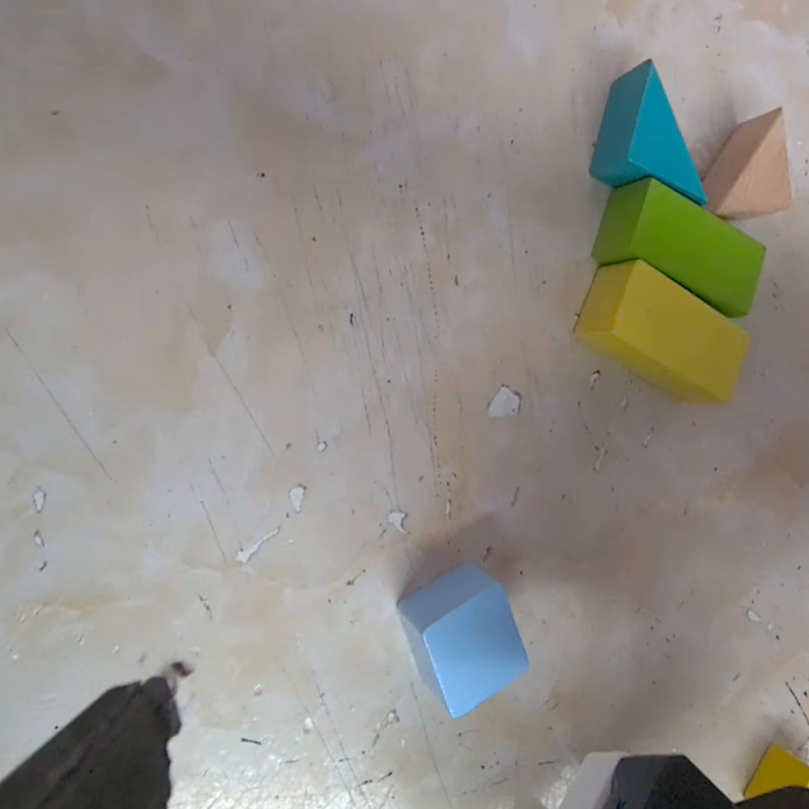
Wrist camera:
How far does the green block at (665, 233) lie from the point of view of this shot?

0.296 meters

Depth to the light blue cube at (462, 630), please.

0.251 meters

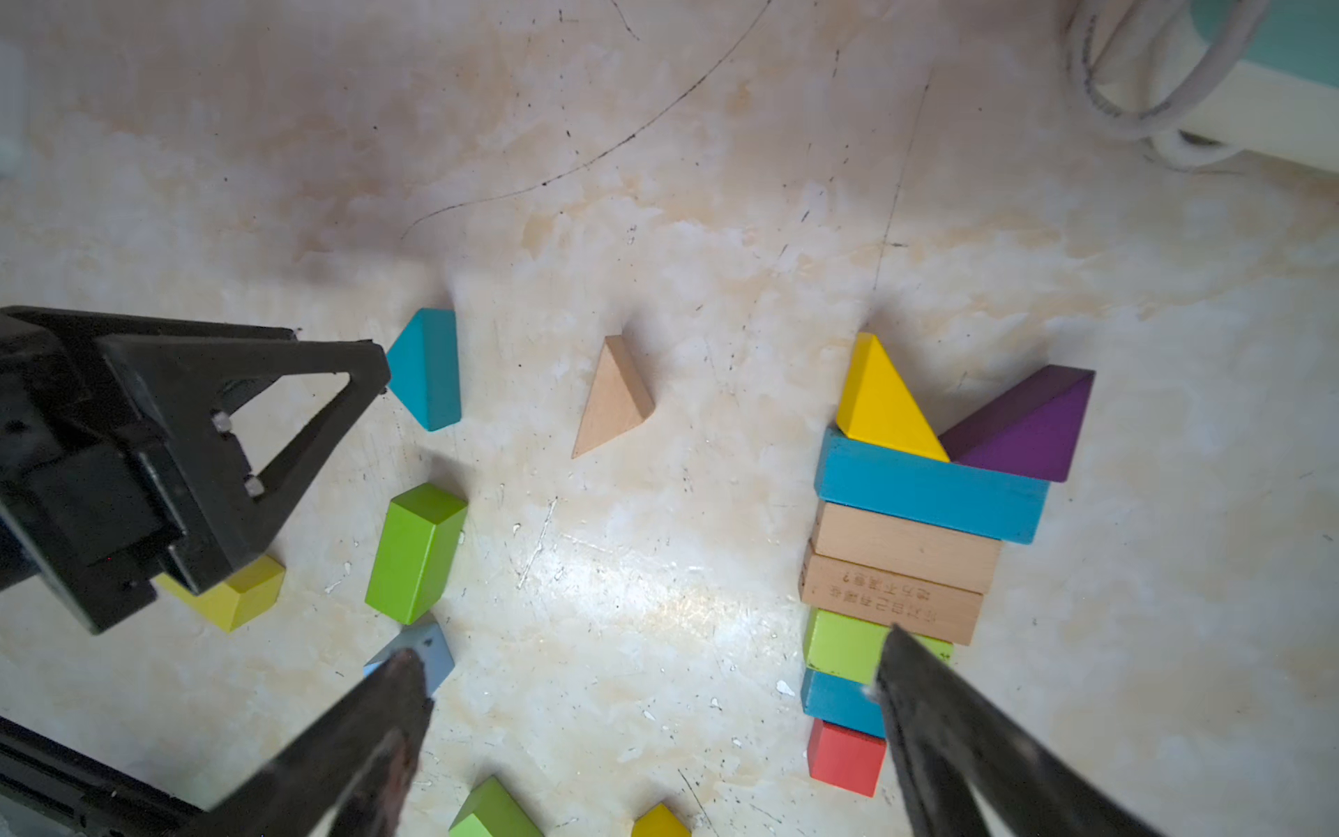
How far does the green brick at (425, 515) lie from the point of view of this shot?

0.246 meters

Depth to the bare wood block at (946, 556), please.

0.211 meters

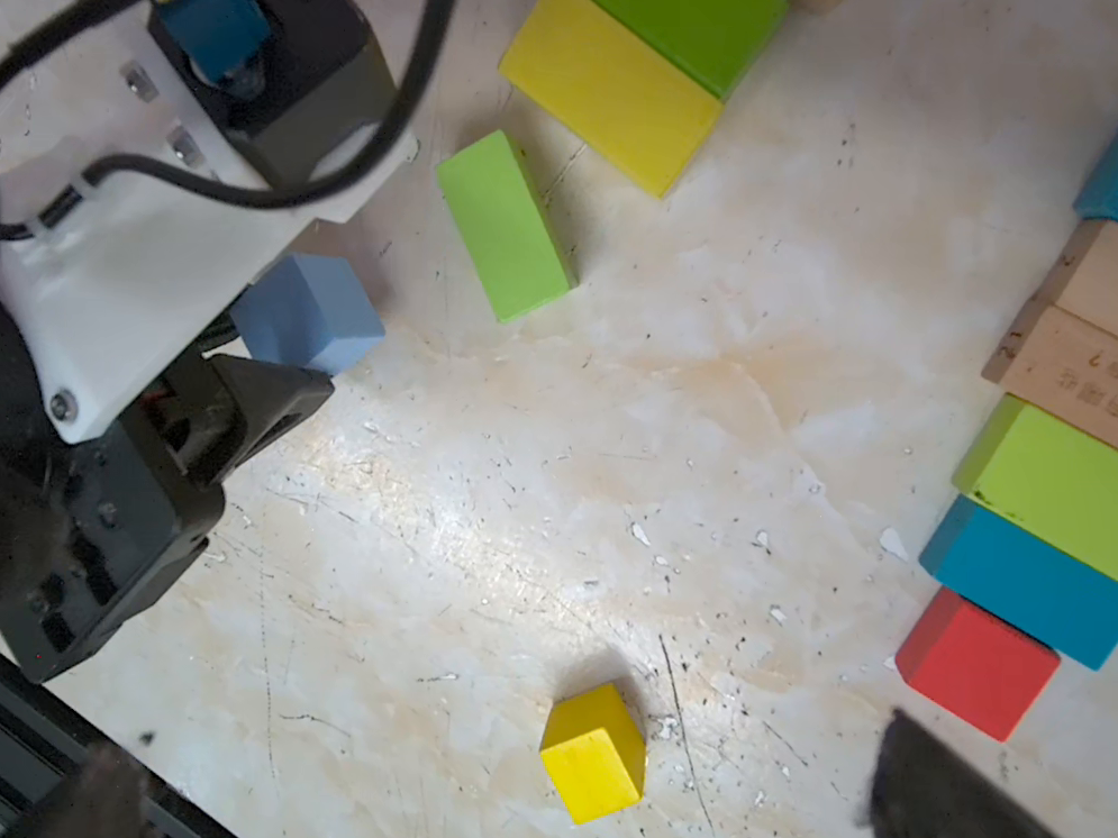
How far does the yellow brick at (576, 61) lie from the point of view of this shot?

0.215 meters

Depth to the small yellow cube at (591, 739), please.

0.240 meters

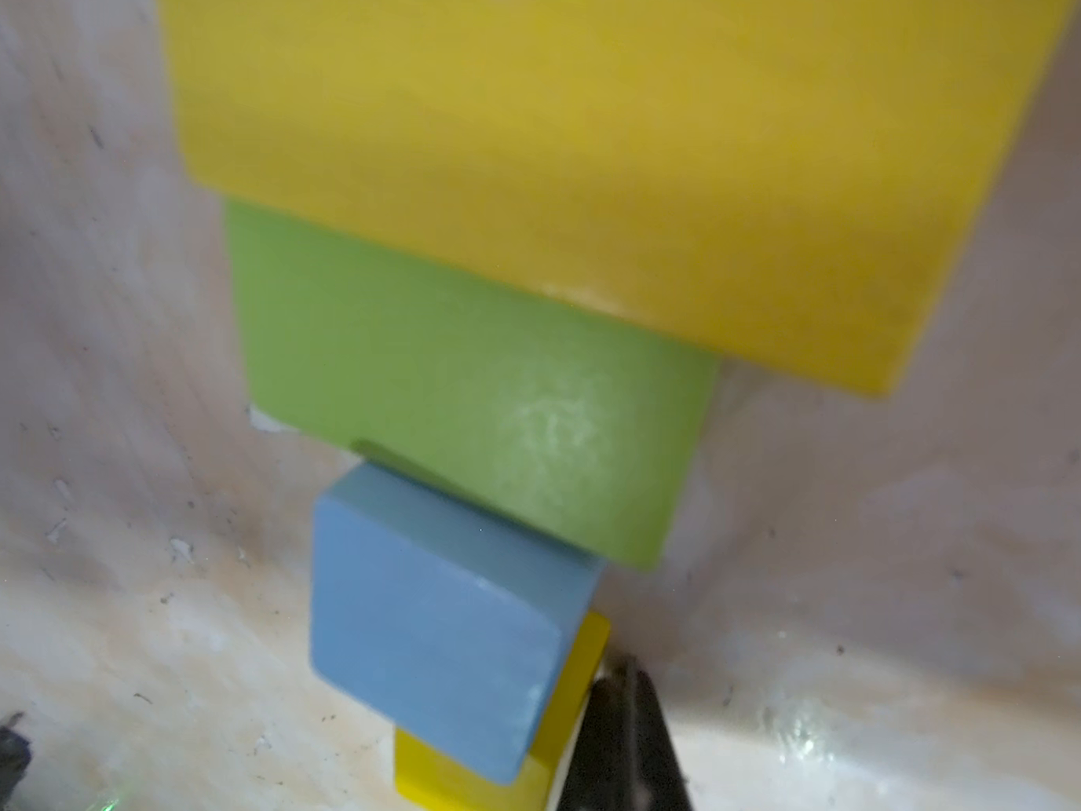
How far does the light blue cube at (409, 555) lie from the point of view of this shot?

0.055 meters

